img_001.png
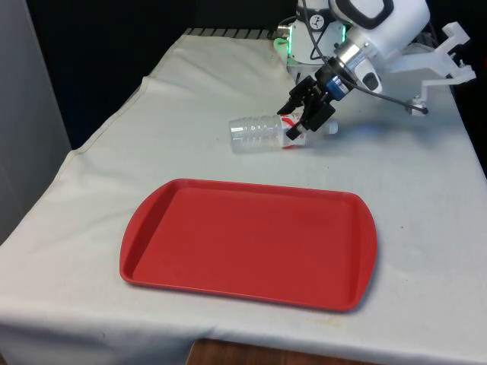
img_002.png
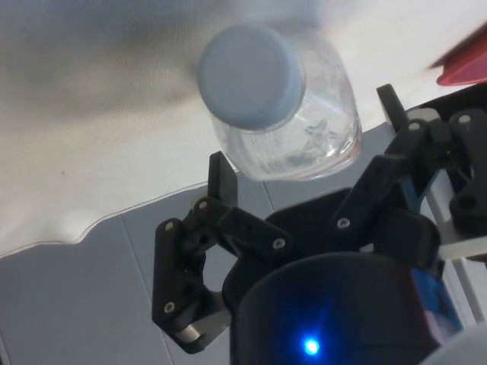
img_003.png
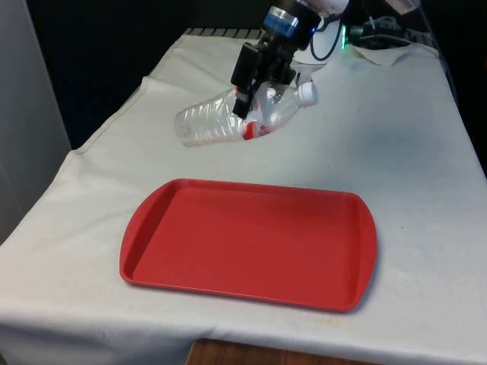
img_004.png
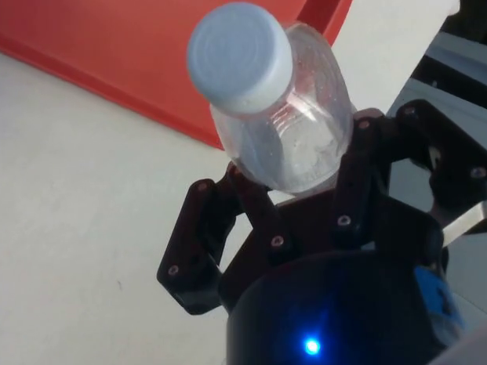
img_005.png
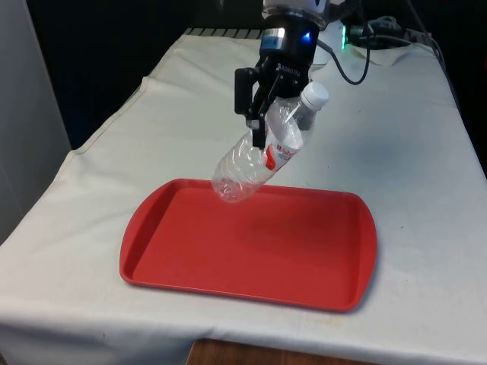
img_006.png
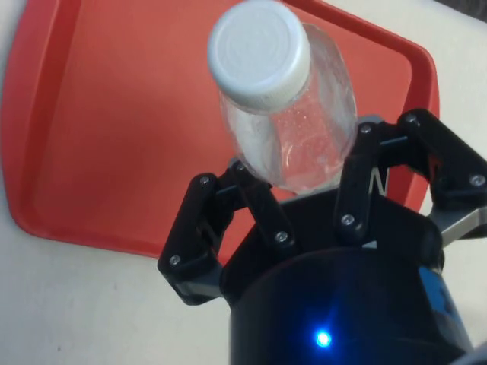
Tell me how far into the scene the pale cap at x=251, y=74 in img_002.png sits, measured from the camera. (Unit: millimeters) 142
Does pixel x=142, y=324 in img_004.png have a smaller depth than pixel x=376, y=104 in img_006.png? nope
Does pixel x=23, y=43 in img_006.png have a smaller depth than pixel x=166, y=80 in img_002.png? nope
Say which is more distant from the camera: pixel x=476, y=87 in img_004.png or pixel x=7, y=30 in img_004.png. pixel x=476, y=87 in img_004.png
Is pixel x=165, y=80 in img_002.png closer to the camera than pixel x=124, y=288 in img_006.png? yep
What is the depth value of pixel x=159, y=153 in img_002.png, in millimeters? 364
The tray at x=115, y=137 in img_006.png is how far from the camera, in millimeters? 393
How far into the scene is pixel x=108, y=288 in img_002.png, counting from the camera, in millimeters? 1289
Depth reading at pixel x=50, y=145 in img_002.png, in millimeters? 247
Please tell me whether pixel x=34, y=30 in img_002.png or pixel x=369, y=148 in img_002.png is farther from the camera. pixel x=369, y=148 in img_002.png
